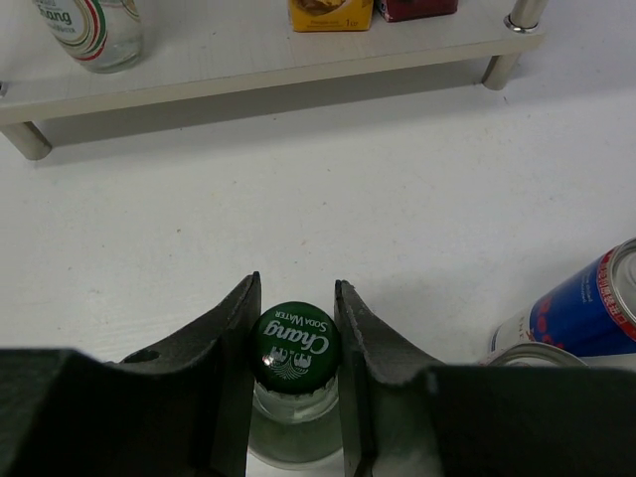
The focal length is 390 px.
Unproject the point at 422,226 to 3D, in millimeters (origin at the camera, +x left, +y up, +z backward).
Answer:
(-89, 13, -324)

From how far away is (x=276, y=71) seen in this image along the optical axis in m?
0.320

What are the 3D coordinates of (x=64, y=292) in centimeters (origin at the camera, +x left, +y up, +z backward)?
(19.3, -3.9, -29.5)

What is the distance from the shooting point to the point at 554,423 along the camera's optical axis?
3.1 cm

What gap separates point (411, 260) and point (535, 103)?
23.1 cm

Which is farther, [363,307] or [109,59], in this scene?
[109,59]

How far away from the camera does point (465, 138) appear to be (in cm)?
37.0

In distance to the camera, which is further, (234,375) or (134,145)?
(134,145)

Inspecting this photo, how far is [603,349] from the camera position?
16.7 cm

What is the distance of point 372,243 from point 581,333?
0.540 feet

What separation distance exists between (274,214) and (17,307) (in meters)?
0.207

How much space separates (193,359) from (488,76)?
426mm

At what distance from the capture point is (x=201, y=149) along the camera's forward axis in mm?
362

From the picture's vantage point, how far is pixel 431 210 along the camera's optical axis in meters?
0.331

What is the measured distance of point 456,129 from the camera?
0.376 metres

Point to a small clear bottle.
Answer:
[295, 348]

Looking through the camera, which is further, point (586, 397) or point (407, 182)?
point (407, 182)

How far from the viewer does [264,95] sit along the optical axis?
0.396 meters
